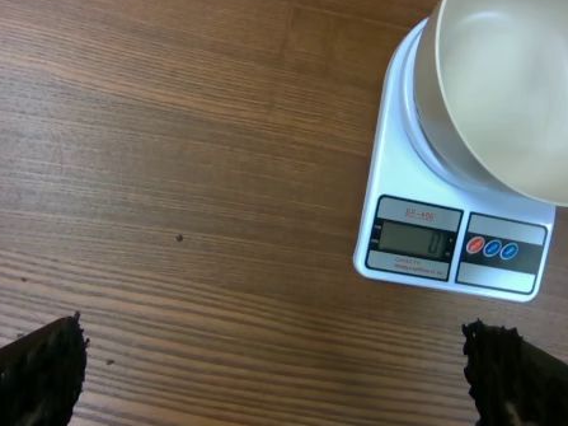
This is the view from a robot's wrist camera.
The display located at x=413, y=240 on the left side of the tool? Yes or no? no
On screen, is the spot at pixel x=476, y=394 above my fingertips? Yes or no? no
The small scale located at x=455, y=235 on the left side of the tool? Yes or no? no
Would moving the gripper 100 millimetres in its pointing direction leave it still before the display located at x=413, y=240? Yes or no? yes
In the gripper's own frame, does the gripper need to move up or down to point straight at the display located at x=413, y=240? down
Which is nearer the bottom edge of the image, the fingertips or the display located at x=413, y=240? the fingertips
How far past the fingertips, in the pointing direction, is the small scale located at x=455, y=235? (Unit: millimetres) 194 millimetres
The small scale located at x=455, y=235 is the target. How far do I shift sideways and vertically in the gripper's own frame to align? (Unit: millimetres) right: 127 millimetres, then down: 89 millimetres
